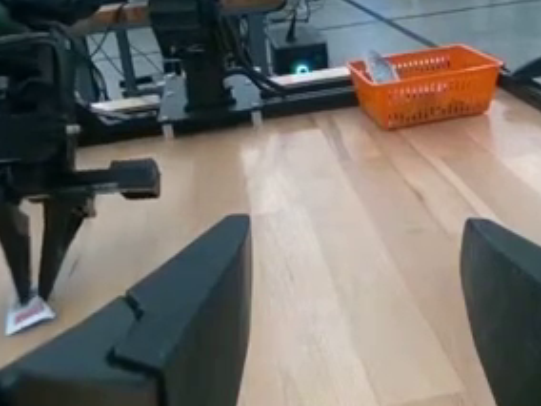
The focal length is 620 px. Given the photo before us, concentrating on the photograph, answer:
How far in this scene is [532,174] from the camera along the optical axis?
0.530m

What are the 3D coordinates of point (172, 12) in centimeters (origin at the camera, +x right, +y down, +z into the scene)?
(-10.8, -21.1, 67.7)

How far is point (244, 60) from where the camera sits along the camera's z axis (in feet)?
2.528

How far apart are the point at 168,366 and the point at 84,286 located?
0.420m

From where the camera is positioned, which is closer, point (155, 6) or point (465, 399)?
point (465, 399)

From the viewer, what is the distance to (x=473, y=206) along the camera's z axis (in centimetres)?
49.1

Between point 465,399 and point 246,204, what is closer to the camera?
point 465,399

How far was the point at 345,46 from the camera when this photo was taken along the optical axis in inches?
120.84

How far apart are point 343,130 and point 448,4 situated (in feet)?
11.051

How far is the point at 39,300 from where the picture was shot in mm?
442

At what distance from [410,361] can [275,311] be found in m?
0.096

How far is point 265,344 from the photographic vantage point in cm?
37.6

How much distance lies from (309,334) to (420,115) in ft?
1.193

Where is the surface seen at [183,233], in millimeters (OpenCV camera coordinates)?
(-70, 24, 515)

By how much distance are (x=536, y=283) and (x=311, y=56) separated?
2.209m

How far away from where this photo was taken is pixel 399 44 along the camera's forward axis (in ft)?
9.821

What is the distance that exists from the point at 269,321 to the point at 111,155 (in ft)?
1.243

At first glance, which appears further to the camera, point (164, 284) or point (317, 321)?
point (317, 321)

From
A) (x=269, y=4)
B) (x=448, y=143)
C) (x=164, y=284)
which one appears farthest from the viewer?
(x=269, y=4)

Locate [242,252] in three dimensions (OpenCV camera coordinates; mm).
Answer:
(-4, 7, 94)

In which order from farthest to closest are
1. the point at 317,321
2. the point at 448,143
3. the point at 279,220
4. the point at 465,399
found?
the point at 448,143 > the point at 279,220 > the point at 317,321 > the point at 465,399

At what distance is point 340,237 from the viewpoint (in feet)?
1.561

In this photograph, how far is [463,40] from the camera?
2936 millimetres
